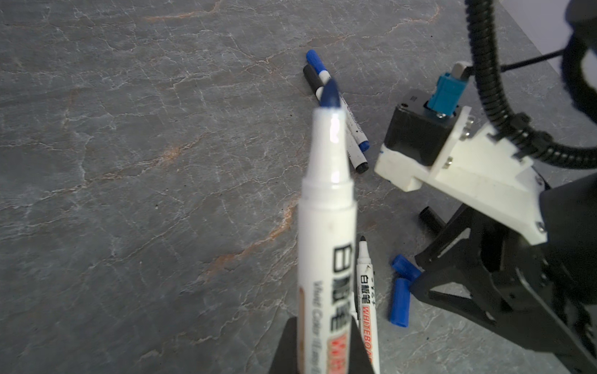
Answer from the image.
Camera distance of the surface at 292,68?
11.7 inches
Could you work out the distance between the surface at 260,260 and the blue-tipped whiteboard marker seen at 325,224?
6.2 inches
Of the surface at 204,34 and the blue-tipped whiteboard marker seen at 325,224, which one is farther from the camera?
the surface at 204,34
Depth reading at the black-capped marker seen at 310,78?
11.2 inches
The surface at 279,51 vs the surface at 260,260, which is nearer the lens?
the surface at 260,260
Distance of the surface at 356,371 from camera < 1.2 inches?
no
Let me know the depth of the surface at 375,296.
7.9 inches
